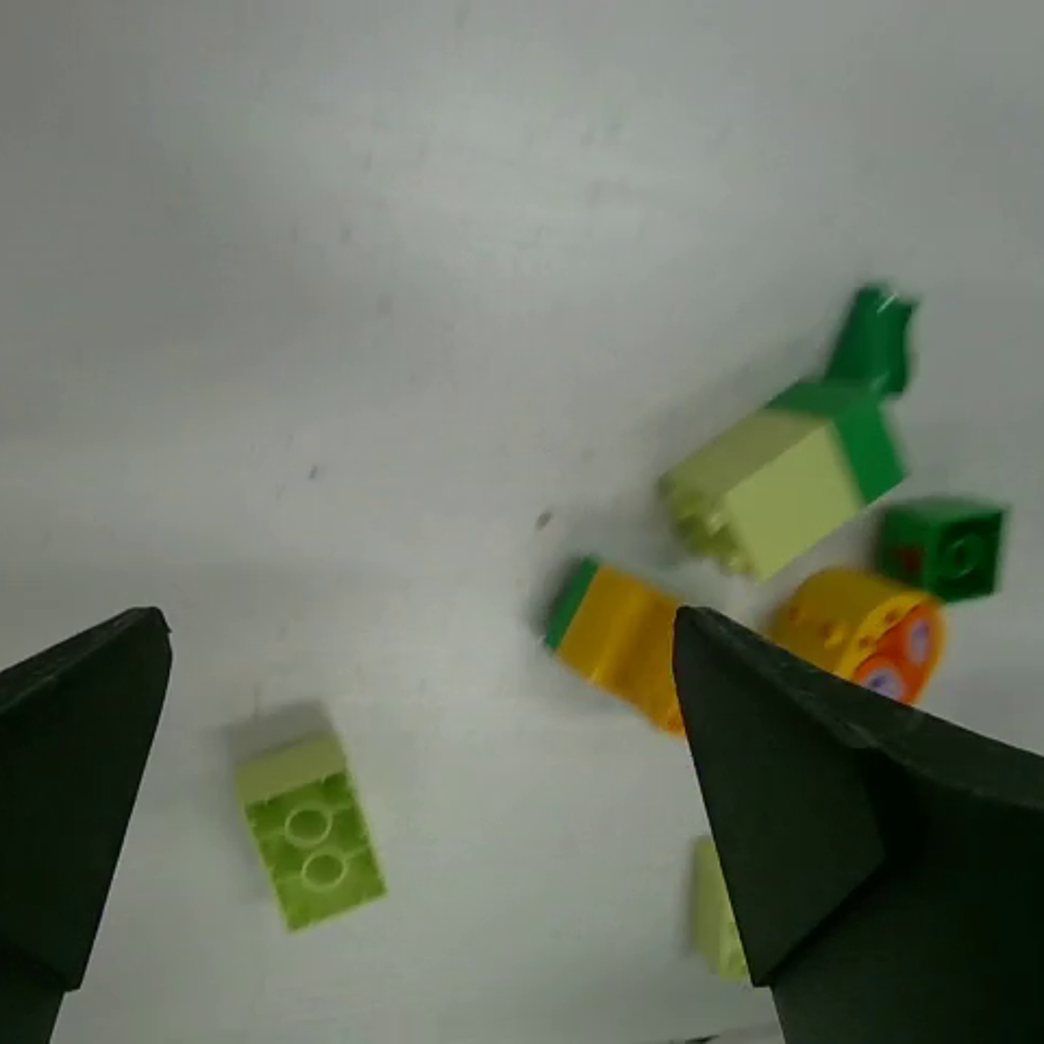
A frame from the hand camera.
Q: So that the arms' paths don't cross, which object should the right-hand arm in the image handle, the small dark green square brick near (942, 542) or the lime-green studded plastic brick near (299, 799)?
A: the small dark green square brick
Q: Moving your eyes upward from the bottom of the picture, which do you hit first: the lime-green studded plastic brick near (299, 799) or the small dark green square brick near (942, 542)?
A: the lime-green studded plastic brick
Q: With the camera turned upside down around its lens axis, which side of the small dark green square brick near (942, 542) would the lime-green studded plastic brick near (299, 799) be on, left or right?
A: right
